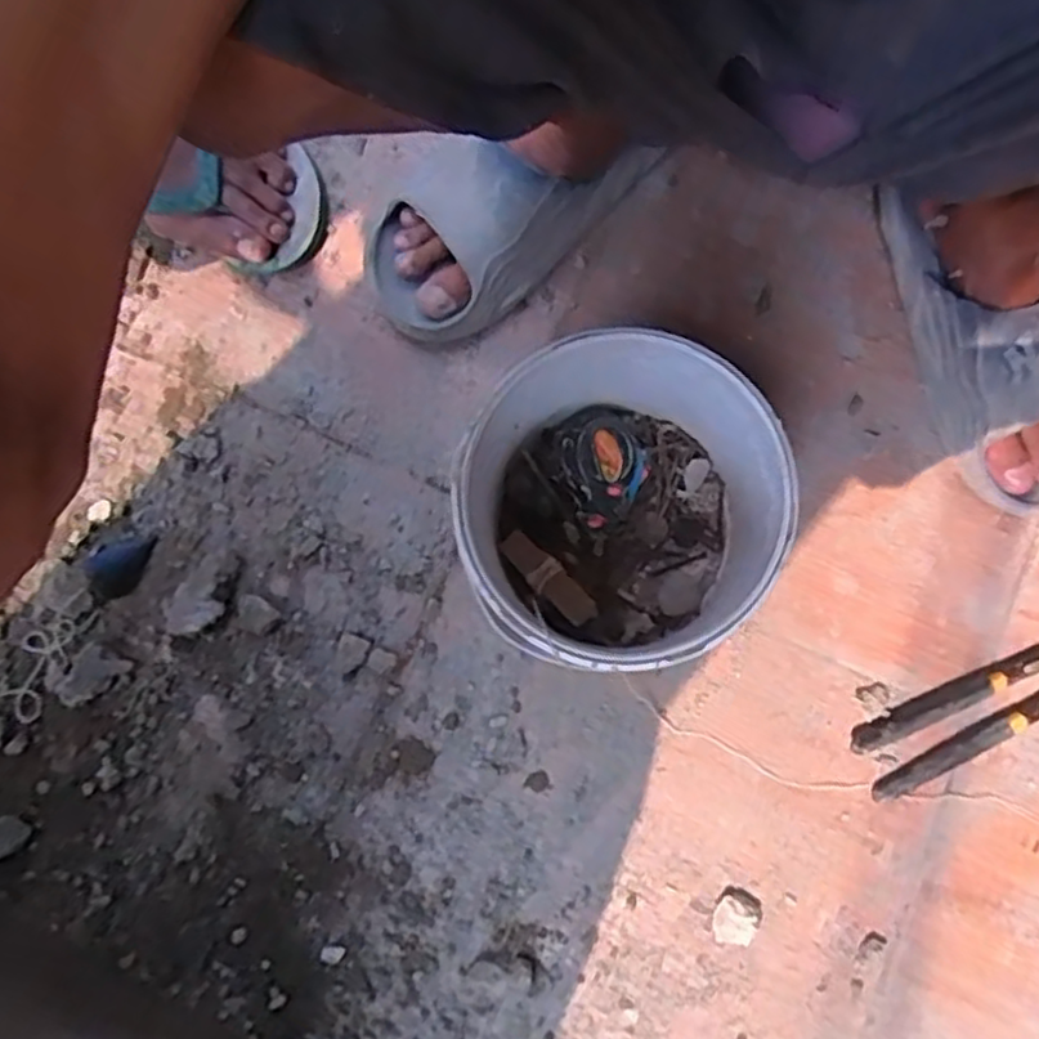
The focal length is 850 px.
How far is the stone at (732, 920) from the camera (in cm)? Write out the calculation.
Edge pixels: (735, 886), (735, 946)
Real size ≈ 4.1 cm
Apparent size = 946 - 886 = 60 px
Depth = focal length * real size / apparent size = 850 * 4.1 / 60 = 58.1 cm
